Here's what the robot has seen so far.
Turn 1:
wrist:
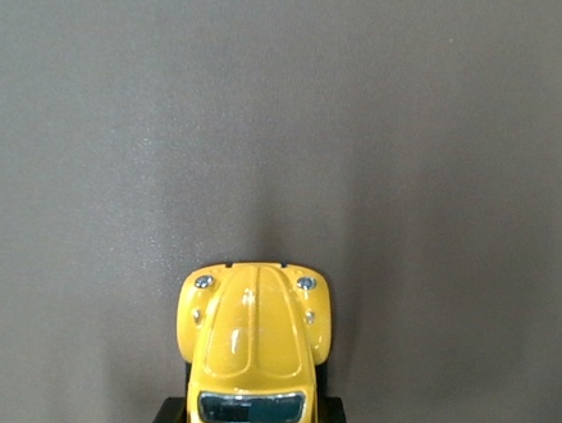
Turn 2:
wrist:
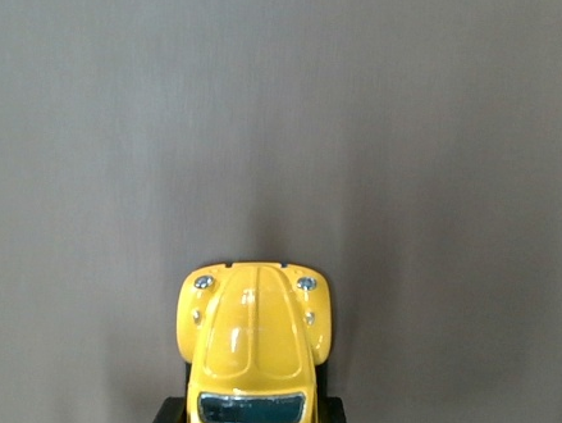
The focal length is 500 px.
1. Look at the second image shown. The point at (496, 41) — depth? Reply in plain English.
Somewhere near 16.3 centimeters.
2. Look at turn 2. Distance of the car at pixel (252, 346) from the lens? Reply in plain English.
Looks like 14.0 centimeters.
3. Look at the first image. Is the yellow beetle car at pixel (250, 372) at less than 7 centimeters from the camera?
Nope
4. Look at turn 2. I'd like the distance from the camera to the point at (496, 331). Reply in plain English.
Depth: 16.5 centimeters.
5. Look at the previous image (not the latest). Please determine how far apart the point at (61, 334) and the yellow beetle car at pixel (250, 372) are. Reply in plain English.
It comes to 7.4 centimeters.
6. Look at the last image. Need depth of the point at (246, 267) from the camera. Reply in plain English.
Around 15.1 centimeters.
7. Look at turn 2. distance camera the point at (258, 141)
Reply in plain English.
Around 16.4 centimeters.
